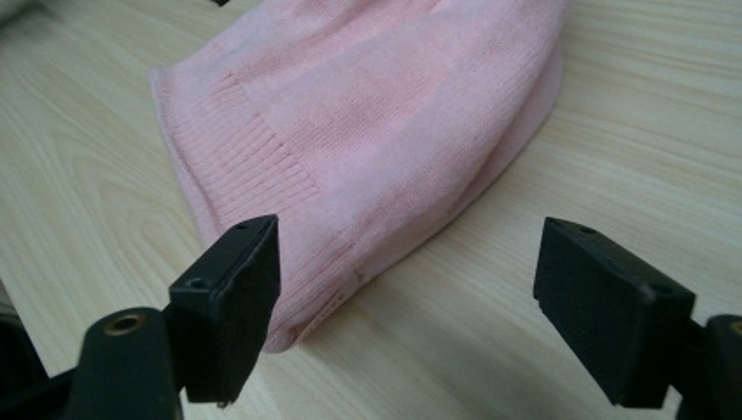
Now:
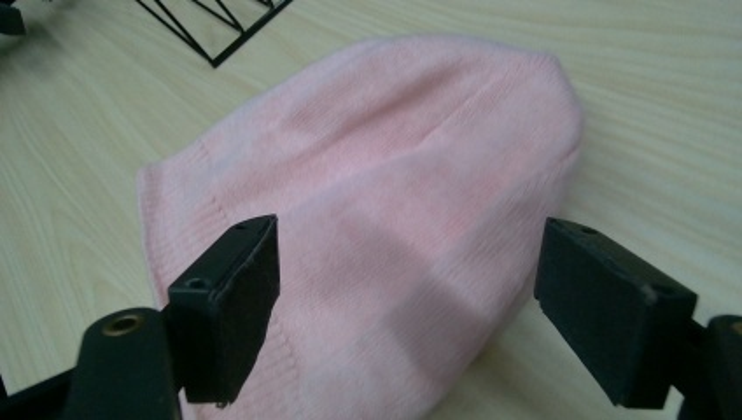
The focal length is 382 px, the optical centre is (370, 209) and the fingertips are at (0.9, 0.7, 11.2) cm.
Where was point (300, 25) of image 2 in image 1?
out of view
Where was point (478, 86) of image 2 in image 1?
out of view
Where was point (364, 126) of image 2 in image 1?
[375, 5]
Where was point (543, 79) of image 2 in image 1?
out of view
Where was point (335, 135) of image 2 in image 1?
[347, 14]
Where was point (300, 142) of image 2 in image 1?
[313, 24]
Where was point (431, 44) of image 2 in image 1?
out of view
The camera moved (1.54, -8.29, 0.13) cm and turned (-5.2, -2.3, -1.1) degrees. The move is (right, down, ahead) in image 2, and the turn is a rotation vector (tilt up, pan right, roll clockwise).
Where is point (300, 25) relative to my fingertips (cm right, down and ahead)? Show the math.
Match in image 1: out of view, so can't triangulate
Depth: about 27.4 cm
Right of the camera = (x - centre x) * depth / focal length = (300 - 370) * 27.4 / 382 = -5.0 cm
Down from the camera = (y - centre y) * depth / focal length = (25 - 209) * 27.4 / 382 = -13.2 cm
From the fingertips = (right, down, depth) - fingertips = (-5.0, -13.2, 27.4) - (0.9, 0.7, 11.2) = (-5.9, -13.9, 16.2) cm
Between the fingers? no
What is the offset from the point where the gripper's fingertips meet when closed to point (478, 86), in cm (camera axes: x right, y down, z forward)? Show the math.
Match in image 1: out of view, so can't triangulate
Depth: about 16.7 cm
Right of the camera = (x - centre x) * depth / focal length = (478 - 370) * 16.7 / 382 = 4.7 cm
Down from the camera = (y - centre y) * depth / focal length = (86 - 209) * 16.7 / 382 = -5.4 cm
From the fingertips = (right, down, depth) - fingertips = (4.7, -5.4, 16.7) - (0.9, 0.7, 11.2) = (3.8, -6.1, 5.5) cm
Between the fingers? no
